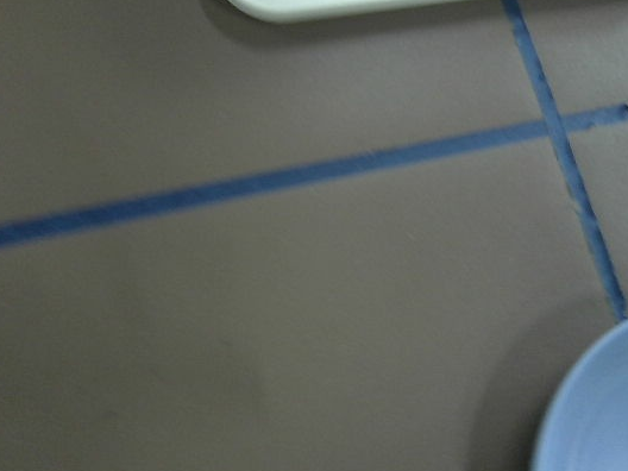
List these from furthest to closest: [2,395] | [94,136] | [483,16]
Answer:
[483,16]
[94,136]
[2,395]

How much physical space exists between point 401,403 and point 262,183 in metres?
0.12

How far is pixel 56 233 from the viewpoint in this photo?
25.1 centimetres

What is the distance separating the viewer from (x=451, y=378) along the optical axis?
0.864 ft

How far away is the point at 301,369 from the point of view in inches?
10.01

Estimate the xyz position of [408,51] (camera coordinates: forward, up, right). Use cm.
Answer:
(29.5, 9.9, 5.1)

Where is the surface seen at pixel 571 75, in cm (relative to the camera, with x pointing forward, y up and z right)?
(30.8, 9.0, 14.5)

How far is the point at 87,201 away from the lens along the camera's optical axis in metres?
0.26

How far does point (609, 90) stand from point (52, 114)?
295 mm

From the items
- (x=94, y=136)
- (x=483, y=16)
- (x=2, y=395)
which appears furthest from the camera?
(x=483, y=16)

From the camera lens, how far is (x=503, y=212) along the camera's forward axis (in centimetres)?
28.6

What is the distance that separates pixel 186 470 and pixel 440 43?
247 millimetres

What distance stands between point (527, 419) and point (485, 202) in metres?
0.11

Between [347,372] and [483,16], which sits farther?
[483,16]

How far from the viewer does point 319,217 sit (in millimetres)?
271

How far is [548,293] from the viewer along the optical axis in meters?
0.28

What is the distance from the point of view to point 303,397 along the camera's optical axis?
0.826ft

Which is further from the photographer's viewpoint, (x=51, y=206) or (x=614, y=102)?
(x=614, y=102)

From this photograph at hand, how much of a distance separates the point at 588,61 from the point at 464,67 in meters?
0.08

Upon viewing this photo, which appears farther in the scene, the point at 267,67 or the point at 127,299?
the point at 267,67

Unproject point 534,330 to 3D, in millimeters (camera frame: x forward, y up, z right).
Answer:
(274, -47, 110)

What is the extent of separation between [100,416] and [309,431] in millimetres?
90

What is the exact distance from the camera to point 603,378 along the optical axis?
0.27 meters
